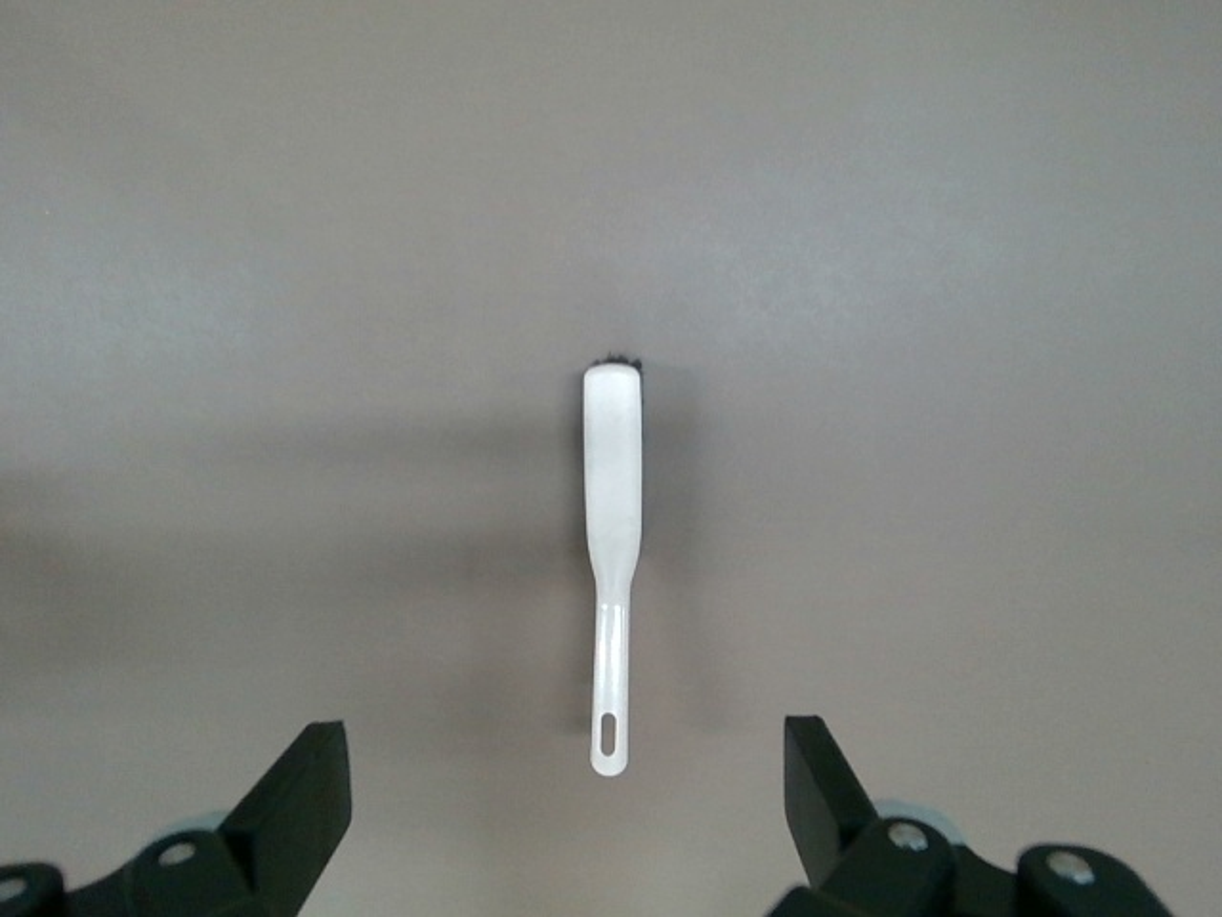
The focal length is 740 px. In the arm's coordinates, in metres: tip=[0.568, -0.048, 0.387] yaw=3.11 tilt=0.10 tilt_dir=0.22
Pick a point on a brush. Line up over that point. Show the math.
Brush: pixel (613, 480)
Spot straight below the gripper: (647, 465)
Offset right in the picture: about -0.023 m
Offset up in the picture: about -0.006 m
Picture right, in the arm's axes = (cos(yaw), sin(yaw)) = (cos(3.11), sin(3.11)) = (-1.000, 0.032)
Picture up, in the arm's axes = (-sin(yaw), cos(yaw)) = (-0.032, -1.000)
Move = offset right * picture right + offset up * picture up = -0.023 * (-1.000, 0.032) + (-0.006) * (-0.032, -1.000) = (0.023, 0.005) m
Goal = tip + move = (0.568, -0.048) + (0.023, 0.005) = (0.591, -0.043) m
Distance to move = sqrt(0.023^2 + 0.005^2) = 0.024 m
Lined up to begin with (within 0.02 m)? 0.024 >= 0.02, so no
